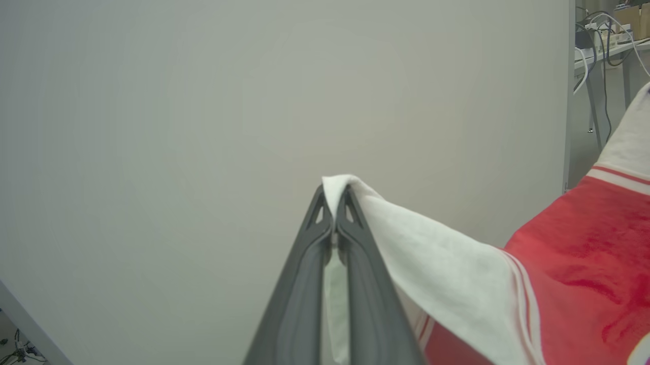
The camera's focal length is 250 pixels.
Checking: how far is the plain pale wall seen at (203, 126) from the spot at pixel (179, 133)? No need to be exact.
4 cm
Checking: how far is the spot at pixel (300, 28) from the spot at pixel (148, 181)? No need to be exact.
33 cm
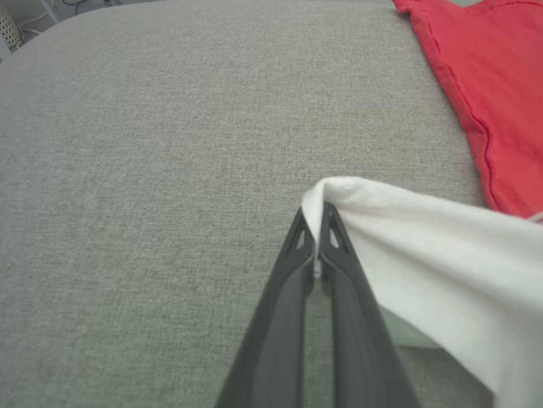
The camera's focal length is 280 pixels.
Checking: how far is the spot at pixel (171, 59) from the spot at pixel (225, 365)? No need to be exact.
21 cm
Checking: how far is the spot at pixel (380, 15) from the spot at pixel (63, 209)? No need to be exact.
28 cm
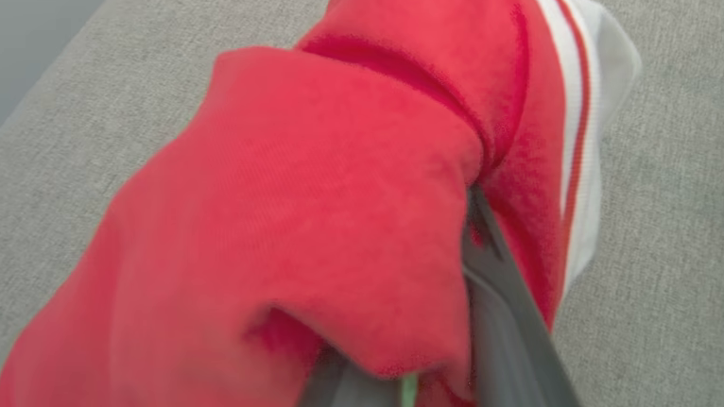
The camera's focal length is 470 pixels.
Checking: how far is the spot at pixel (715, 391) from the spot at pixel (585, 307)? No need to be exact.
6 cm
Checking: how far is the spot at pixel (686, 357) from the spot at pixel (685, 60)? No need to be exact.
15 cm
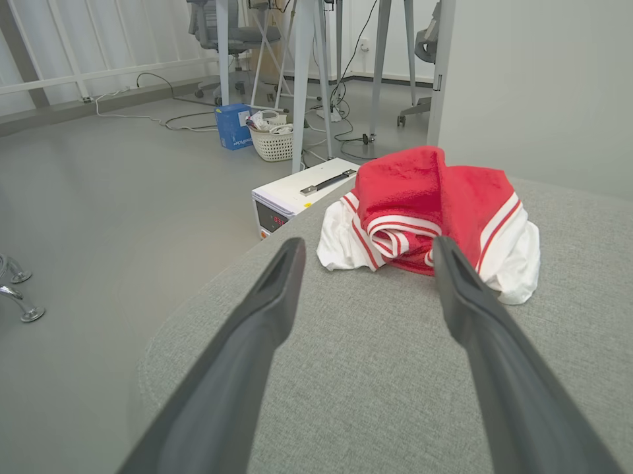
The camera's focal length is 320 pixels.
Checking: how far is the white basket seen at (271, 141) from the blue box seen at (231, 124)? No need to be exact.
29 cm
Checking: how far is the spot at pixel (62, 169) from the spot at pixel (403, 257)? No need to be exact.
194 cm
